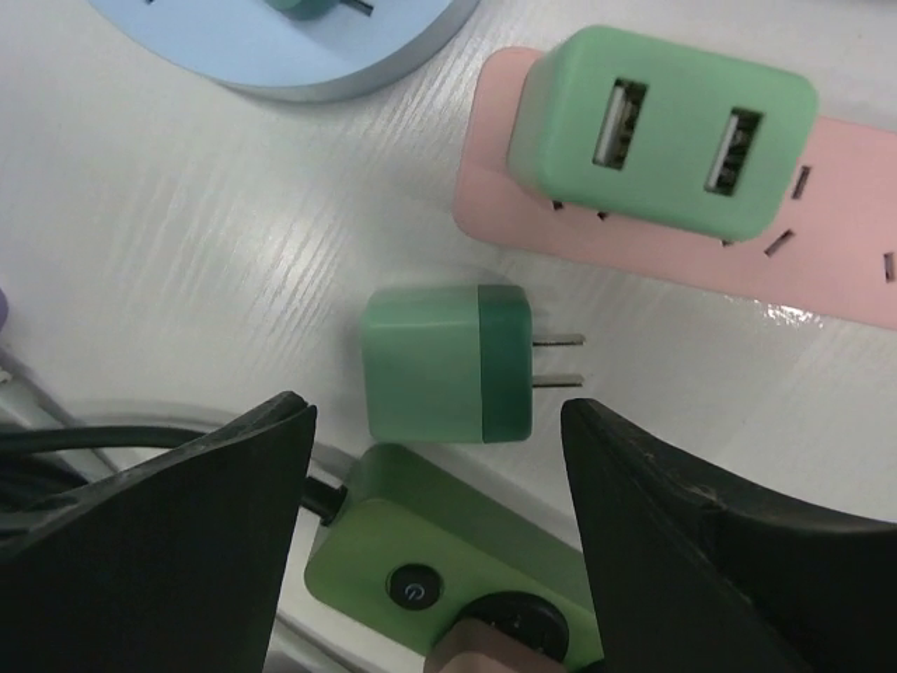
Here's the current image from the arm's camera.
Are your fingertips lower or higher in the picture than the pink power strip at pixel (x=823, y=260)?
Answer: In the picture, the fingertips appear lower than the pink power strip at pixel (x=823, y=260).
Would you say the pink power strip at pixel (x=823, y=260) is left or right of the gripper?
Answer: Aligning the TCP with the pink power strip at pixel (x=823, y=260) requires a shift to the right.
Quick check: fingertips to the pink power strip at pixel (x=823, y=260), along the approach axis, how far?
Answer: Only counting the approach direction, the pink power strip at pixel (x=823, y=260) is forward of the fingertip plane by 0.017 metres.
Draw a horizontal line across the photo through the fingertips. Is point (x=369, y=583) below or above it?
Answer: Point (x=369, y=583) appears below the fingertips in the photo.
